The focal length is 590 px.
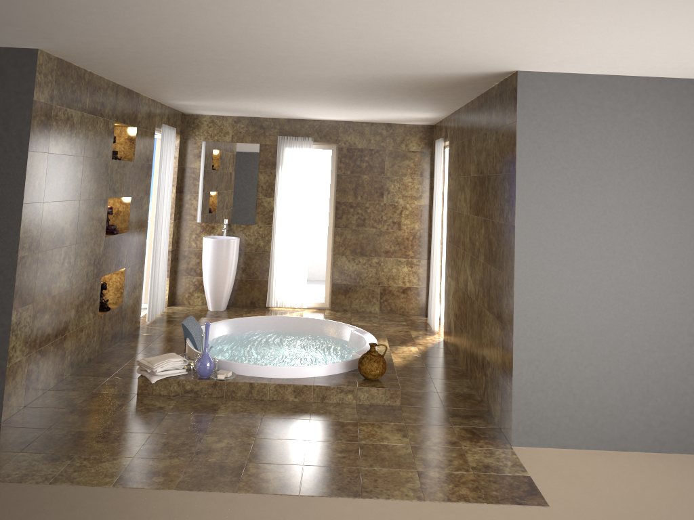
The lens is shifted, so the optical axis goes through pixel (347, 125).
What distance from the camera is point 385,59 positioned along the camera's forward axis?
12.9 feet

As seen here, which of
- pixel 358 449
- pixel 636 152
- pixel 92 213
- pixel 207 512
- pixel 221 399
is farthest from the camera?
pixel 92 213

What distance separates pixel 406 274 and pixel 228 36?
5097 millimetres

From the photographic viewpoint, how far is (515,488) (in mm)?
3289

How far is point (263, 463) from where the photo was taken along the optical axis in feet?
11.3

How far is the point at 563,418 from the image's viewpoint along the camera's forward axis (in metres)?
3.85

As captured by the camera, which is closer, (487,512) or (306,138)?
(487,512)

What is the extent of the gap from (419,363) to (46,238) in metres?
3.45

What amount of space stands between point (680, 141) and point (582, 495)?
232 cm

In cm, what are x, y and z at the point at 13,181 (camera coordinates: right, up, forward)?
(-227, -38, 398)

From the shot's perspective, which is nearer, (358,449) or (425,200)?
(358,449)

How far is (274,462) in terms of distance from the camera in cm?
347

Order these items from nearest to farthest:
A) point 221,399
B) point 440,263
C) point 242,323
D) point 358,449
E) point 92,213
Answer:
point 358,449, point 221,399, point 92,213, point 242,323, point 440,263

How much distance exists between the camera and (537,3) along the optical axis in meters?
2.62

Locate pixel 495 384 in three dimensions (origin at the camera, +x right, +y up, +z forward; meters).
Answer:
(1.09, -1.89, 4.27)

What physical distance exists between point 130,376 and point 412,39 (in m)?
3.65

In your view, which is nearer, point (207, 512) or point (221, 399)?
point (207, 512)

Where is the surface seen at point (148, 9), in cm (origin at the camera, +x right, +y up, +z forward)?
(-101, 59, 298)

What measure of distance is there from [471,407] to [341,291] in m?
3.34

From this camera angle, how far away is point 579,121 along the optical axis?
405 centimetres

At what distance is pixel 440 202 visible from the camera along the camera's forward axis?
689 centimetres

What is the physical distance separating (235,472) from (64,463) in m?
0.98

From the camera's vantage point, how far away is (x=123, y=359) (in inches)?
207
